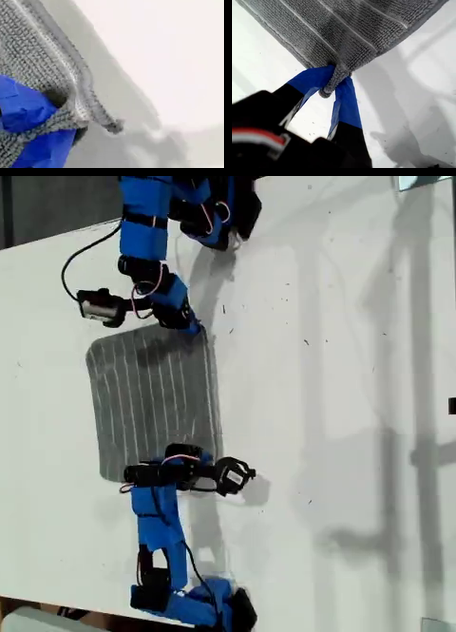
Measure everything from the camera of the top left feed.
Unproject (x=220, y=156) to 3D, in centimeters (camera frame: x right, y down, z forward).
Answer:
(4.8, 3.2, 16.1)

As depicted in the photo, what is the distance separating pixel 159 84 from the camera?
161 mm

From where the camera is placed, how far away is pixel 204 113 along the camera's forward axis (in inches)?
6.23

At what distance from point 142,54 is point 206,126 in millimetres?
42

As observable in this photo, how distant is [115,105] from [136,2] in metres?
0.05

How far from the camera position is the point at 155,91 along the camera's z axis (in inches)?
6.41

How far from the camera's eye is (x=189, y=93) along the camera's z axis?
0.16 metres

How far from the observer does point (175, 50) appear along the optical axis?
15.4 centimetres

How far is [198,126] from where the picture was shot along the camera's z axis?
161mm

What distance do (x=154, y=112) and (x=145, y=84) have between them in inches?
0.54

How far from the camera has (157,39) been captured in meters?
0.16

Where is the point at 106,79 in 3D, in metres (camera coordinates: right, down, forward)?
(-0.002, -0.002, 0.171)

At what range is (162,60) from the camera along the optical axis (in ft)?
0.52

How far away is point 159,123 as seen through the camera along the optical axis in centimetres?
16.7

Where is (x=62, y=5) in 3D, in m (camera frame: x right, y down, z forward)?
(-0.024, -0.037, 0.170)
